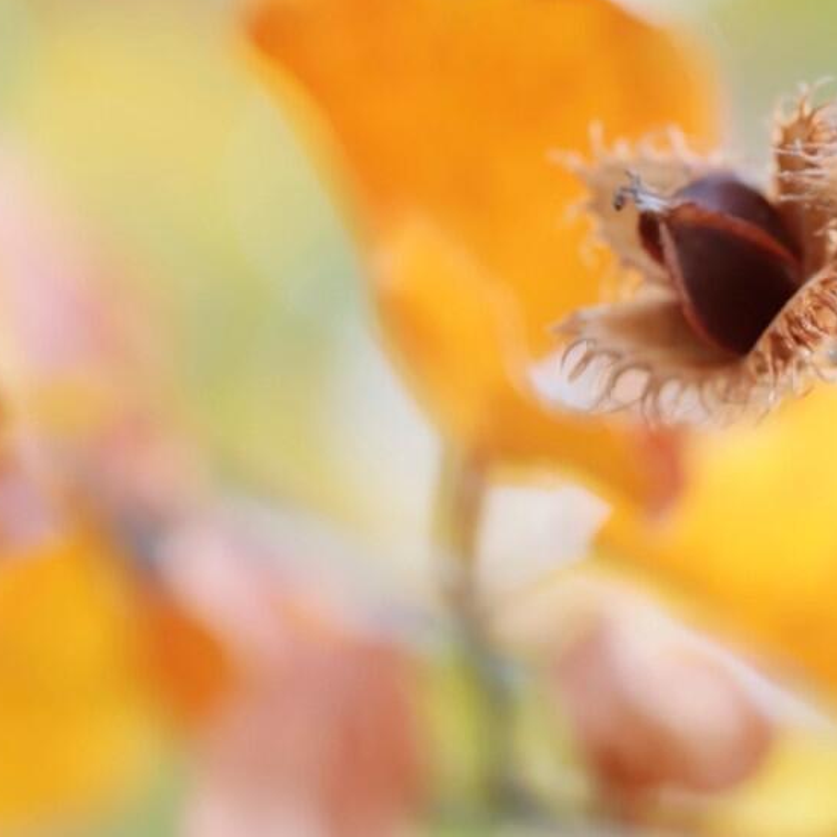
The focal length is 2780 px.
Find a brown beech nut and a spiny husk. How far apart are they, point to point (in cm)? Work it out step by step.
Brown beech nut: at (720, 255), depth ≈ 24.6 cm
Spiny husk: at (660, 330), depth ≈ 25.3 cm
Gap in the image plane ≈ 0.8 cm
Depth gap = 25.3 - 24.6 = 0.7 cm
Total distance = sqrt(gap in the image plane^2 + depth gap^2) = sqrt(0.8^2 + 0.7^2) = 1.1 cm
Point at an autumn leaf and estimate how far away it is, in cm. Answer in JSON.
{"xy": [465, 129], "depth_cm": 31.4}
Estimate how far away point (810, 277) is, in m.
0.246
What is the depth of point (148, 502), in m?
0.395
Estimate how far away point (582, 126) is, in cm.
31.1
